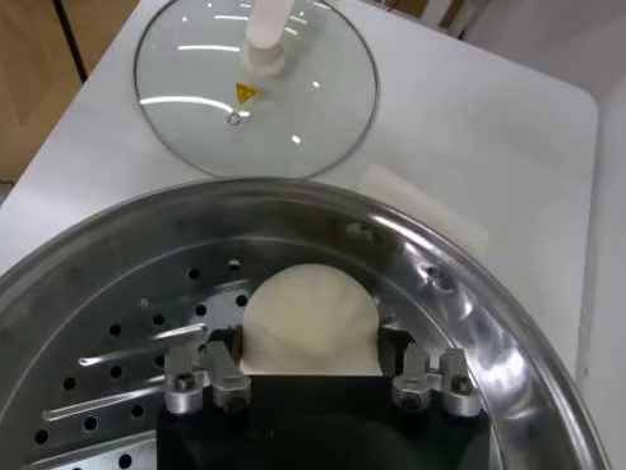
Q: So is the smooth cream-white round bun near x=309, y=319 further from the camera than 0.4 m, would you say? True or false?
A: false
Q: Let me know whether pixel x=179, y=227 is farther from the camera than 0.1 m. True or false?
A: true
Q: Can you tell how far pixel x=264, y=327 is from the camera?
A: 0.222 m
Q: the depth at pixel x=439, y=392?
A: 0.156 m
